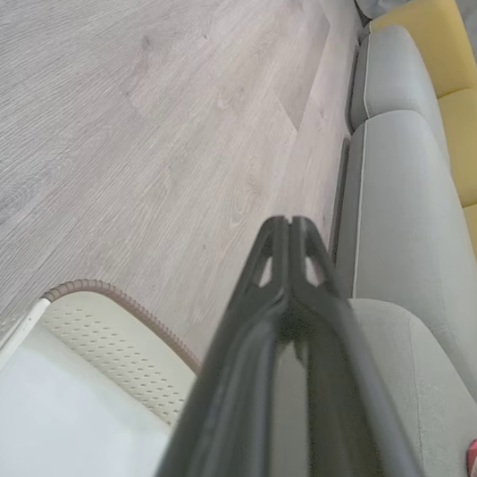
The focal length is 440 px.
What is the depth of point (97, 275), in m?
0.592
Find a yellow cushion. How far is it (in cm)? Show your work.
Location: (428, 14)
Opposite edges: (406, 3), (449, 93)
Apparent span = sqrt((449 - 406)**2 + (93 - 3)**2) = 100 px
Actual span ~ 64.7 cm
Distance = focal length * actual span / apparent span = 440 * 64.7 / 100 = 284.7 cm
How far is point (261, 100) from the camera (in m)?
1.256
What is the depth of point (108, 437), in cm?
47.4
